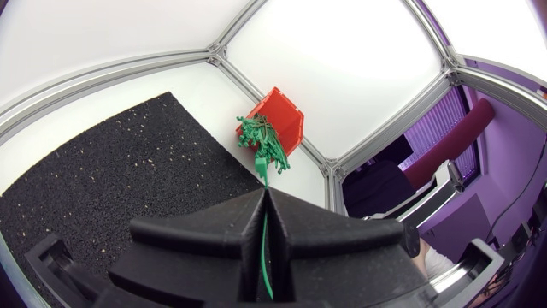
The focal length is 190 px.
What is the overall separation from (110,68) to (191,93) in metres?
0.246

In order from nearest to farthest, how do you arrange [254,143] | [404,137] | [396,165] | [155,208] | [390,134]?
[155,208], [254,143], [390,134], [396,165], [404,137]

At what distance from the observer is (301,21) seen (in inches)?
24.29

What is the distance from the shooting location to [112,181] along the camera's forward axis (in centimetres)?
21.1

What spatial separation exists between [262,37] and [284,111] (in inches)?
12.18

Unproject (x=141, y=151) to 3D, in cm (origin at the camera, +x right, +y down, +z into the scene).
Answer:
(-21.0, 2.1, 28.0)

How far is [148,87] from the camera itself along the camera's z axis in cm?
38.9

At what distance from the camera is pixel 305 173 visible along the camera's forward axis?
2.263 feet

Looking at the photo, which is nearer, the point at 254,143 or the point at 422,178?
the point at 254,143

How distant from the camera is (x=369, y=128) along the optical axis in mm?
733

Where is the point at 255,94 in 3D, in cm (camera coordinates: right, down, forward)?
(-4.0, -17.6, 74.4)

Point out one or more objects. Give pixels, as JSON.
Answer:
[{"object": "tie", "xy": [264, 250]}]

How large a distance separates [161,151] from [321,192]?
1.888 ft

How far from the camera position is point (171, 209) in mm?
262

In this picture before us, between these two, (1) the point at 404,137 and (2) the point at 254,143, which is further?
(1) the point at 404,137

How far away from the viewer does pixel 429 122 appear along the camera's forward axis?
2.126 m

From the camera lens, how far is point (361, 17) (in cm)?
55.1

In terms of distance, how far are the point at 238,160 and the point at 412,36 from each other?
2.608ft
